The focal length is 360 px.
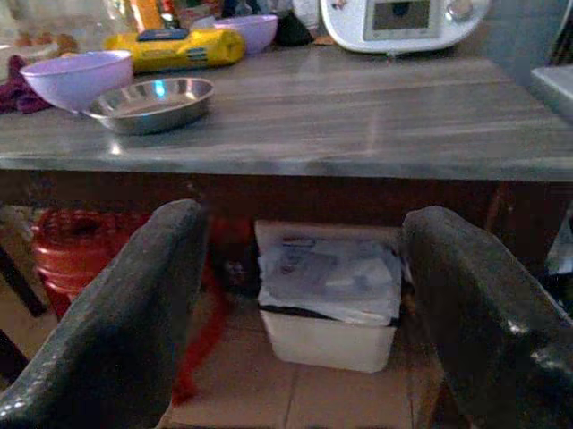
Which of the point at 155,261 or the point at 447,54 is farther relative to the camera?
the point at 447,54

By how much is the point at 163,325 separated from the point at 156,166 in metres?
0.319

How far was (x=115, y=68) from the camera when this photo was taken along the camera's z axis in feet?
1.571

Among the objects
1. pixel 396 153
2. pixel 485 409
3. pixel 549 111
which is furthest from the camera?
pixel 549 111

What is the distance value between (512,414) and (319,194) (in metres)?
0.301

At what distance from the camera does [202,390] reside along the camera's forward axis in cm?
92.3

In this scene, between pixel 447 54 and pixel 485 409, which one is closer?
pixel 485 409

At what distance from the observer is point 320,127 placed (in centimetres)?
38.4

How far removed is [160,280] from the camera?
0.216 feet

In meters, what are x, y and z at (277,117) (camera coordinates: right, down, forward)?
(-0.010, -0.107, 0.423)

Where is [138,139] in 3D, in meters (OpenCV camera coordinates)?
(-0.163, -0.077, 0.401)

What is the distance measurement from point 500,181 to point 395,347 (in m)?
0.788

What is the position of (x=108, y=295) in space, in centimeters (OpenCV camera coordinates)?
(-3.0, 1.4, 6.1)

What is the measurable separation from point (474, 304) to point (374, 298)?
2.447 feet

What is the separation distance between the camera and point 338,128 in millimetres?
380

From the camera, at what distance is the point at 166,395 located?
0.234ft

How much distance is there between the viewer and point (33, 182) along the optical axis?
1.390 ft

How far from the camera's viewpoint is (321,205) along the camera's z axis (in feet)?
1.206

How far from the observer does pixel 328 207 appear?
1.208ft

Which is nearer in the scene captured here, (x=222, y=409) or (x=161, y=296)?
(x=161, y=296)

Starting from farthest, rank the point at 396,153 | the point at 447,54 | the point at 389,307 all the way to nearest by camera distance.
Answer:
the point at 389,307
the point at 447,54
the point at 396,153

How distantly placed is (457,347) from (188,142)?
1.158 ft

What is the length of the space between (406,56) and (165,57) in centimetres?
42.7
